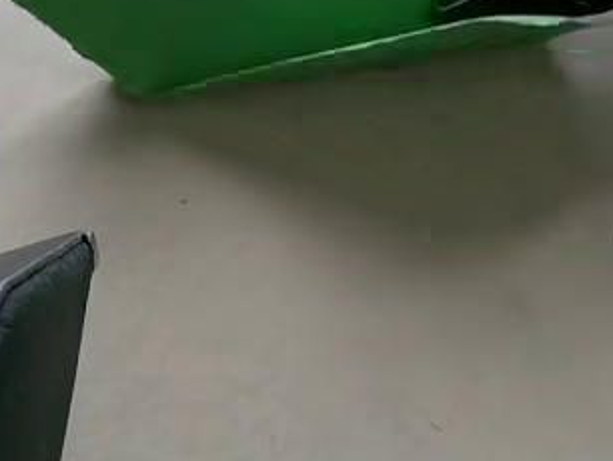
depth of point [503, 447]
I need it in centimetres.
Approximately 15.1 cm.

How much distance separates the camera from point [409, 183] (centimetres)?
Approximately 18.5 cm.

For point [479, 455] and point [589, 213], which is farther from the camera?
Point [589, 213].

